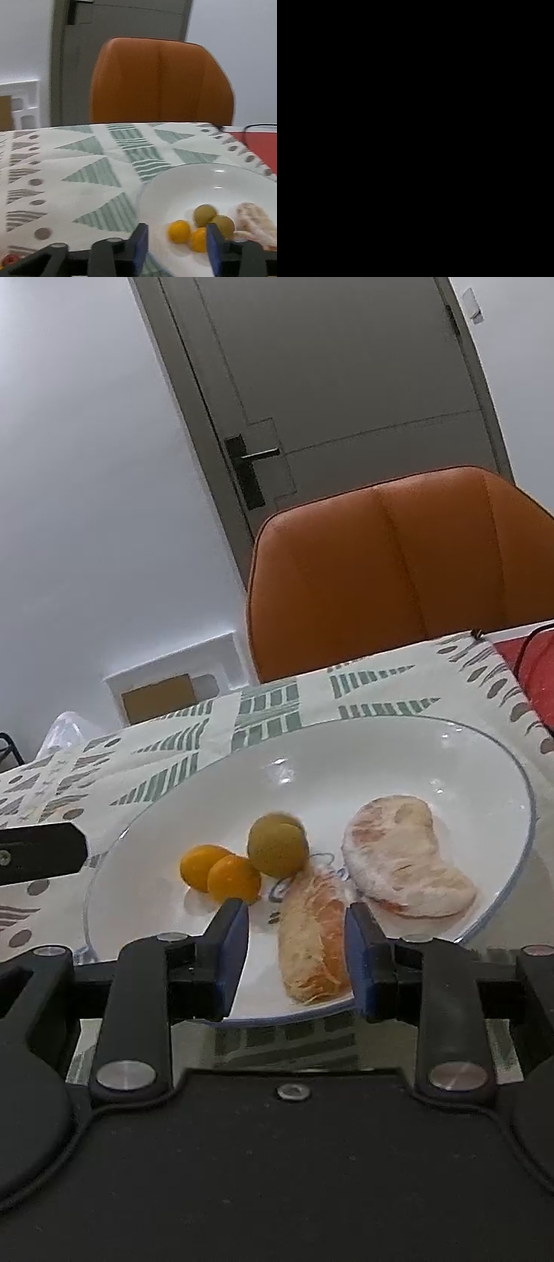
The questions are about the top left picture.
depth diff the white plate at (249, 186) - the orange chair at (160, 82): -49.0 cm
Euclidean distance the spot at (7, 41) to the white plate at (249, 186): 160.4 cm
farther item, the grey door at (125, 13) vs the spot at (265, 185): the grey door at (125, 13)
